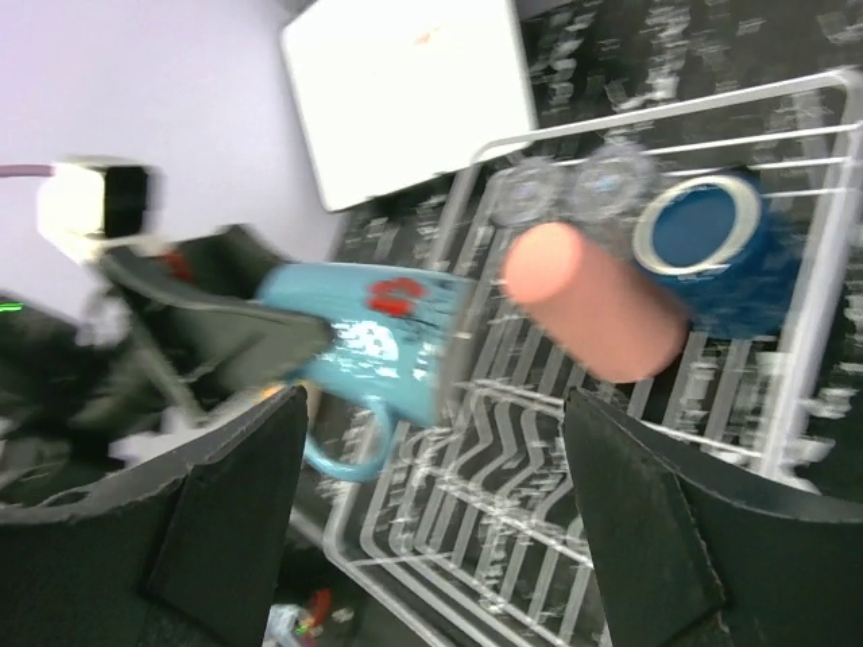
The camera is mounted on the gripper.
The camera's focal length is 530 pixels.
The arm nudges the salmon-pink tumbler directly toward the light blue cup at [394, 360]. In which image direction does the salmon-pink tumbler move, right or left? left
Within the frame, could more equal-width items be lined up side by side to the right of the salmon-pink tumbler than to its left? no
Would the light blue cup need a longer hook than the salmon-pink tumbler to pull it in to the camera? no
A gripper starting at the camera moves straight at a fixed speed. Which of the light blue cup or the salmon-pink tumbler takes more time to reach? the salmon-pink tumbler
